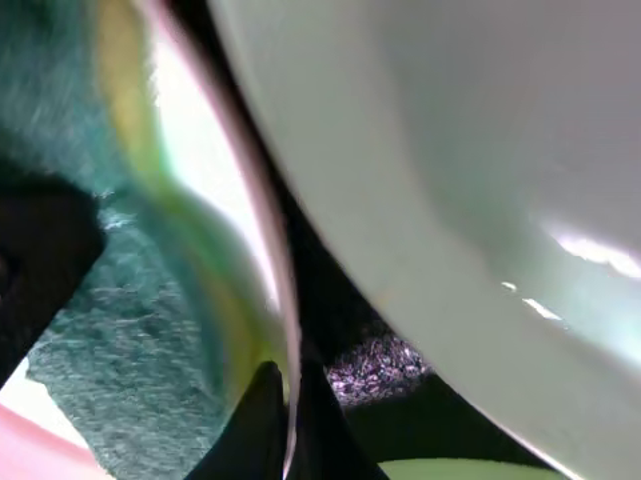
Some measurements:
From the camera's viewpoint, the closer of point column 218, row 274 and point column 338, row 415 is point column 338, row 415.
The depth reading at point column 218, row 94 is 3 in.
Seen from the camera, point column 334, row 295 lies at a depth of 4 in.
